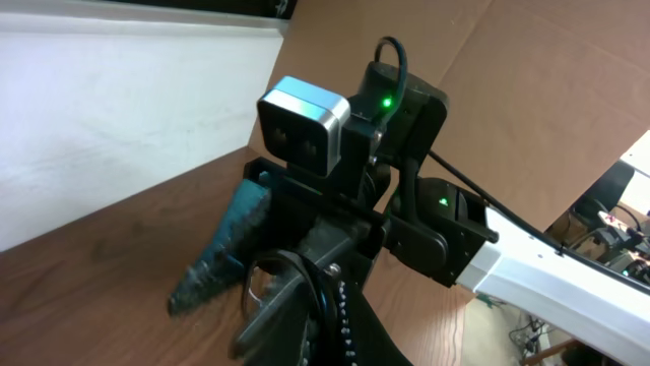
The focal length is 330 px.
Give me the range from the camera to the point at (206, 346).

54.2 centimeters

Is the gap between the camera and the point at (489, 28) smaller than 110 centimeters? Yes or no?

yes

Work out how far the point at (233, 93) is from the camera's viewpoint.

82.1 centimeters

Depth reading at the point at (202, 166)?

88.6 centimeters

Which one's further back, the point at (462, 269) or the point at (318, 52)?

the point at (318, 52)

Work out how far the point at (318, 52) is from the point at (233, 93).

24.3 centimeters

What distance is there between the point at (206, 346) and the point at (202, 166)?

48.6 centimeters

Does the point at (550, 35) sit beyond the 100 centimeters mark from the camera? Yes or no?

no

